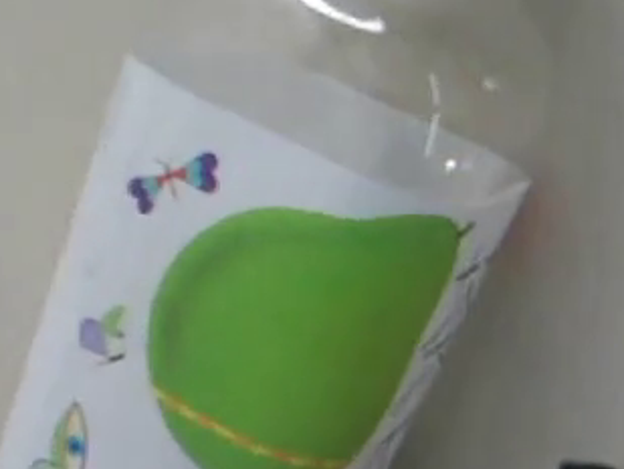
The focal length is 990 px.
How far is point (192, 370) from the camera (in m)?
0.144
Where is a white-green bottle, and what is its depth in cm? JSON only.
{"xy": [303, 191], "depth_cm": 13.4}
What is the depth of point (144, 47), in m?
0.211
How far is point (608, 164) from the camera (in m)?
0.172
